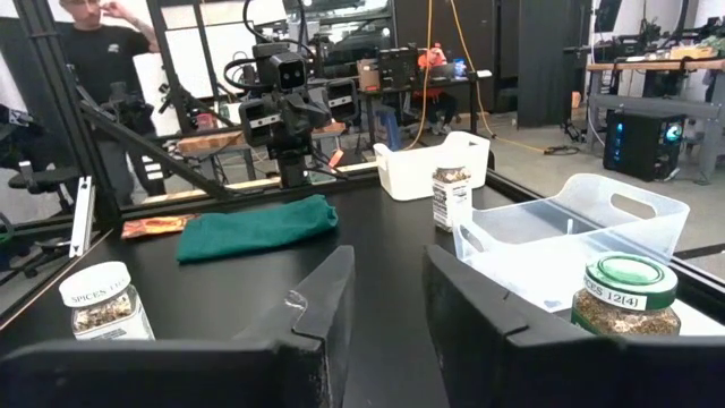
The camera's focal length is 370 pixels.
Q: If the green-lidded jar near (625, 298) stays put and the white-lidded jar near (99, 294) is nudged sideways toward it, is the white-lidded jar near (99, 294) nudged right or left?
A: right
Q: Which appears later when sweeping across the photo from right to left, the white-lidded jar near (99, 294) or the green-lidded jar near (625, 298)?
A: the white-lidded jar
